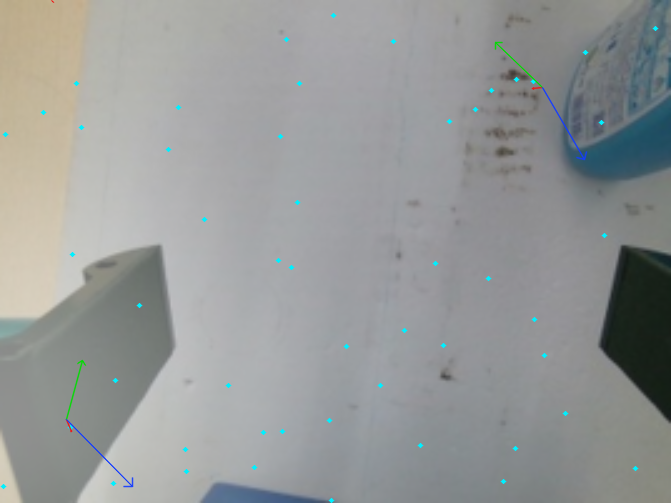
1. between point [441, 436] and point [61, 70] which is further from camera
Point [61, 70]
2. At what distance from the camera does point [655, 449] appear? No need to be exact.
Roughly 26 cm
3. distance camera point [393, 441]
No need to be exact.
Roughly 27 cm
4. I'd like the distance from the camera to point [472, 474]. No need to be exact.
Roughly 26 cm
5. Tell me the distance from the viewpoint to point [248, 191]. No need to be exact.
Roughly 28 cm
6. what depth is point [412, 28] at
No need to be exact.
Roughly 27 cm
